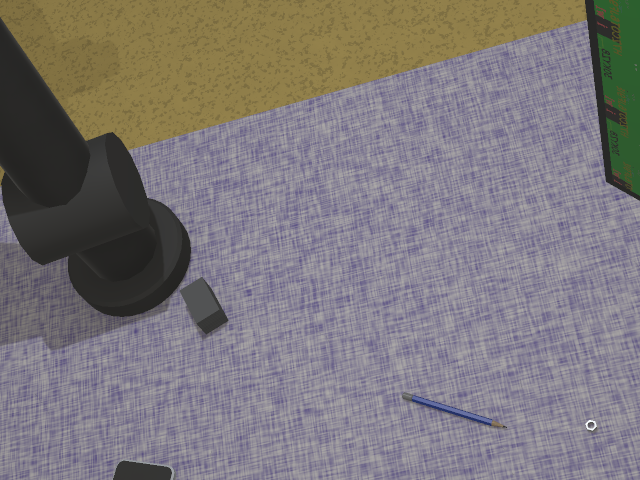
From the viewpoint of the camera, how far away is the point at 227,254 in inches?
50.98

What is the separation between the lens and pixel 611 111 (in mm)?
953

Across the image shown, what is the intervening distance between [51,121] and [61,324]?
313mm

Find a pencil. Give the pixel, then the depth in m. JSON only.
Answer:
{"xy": [451, 410], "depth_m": 1.122}

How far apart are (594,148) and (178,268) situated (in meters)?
0.483

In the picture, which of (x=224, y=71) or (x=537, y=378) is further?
(x=224, y=71)

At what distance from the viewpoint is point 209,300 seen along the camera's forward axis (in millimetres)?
1236

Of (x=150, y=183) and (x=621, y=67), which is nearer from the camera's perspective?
(x=621, y=67)

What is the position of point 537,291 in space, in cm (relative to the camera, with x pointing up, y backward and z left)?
(-5.4, -116.5, -22.6)

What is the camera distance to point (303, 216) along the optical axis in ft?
4.235

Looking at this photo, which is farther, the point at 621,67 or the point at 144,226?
the point at 144,226

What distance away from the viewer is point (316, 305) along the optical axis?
4.036 feet

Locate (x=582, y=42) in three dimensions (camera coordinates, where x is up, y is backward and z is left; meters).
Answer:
(0.229, -1.299, -0.304)

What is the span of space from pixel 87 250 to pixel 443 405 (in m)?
0.416

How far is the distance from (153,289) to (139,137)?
4.703 feet

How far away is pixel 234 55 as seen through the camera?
105.63 inches

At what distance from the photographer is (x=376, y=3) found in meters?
2.637

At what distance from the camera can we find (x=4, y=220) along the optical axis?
55.64 inches
